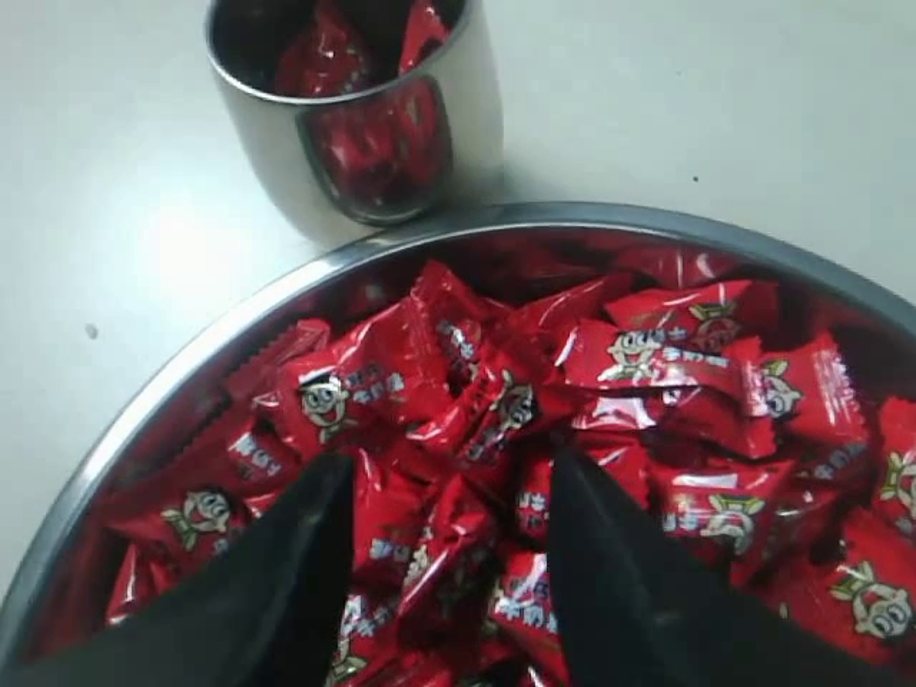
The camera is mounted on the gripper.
Query: Would it be false to say the cup is to the right of the bright red candy located at [704, 318] from the camera's view? Return JSON.
Result: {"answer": "yes"}
Query: Reading this photo right to left, which comes first, the cup or the bright red candy located at [704, 318]? Return JSON.
Result: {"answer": "the bright red candy"}
